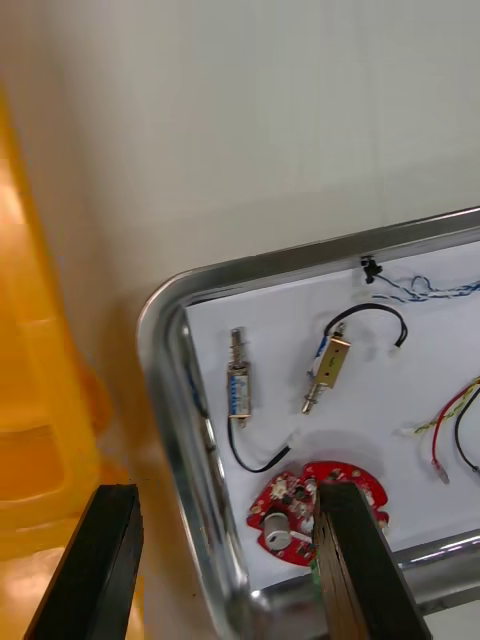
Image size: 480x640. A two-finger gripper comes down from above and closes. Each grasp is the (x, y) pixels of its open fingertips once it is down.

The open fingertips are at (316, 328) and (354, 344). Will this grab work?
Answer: Yes

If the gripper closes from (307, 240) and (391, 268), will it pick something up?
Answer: No

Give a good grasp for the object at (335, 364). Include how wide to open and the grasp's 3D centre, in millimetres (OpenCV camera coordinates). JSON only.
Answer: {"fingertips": [[293, 365], [346, 378]], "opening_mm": 37, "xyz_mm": [57, 39, 250]}

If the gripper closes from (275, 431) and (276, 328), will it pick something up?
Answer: No

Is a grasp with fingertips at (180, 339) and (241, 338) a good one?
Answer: No

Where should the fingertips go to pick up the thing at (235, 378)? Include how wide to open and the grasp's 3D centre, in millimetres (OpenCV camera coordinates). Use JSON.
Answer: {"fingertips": [[206, 375], [265, 377]], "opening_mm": 37, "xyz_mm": [4, 41, 243]}

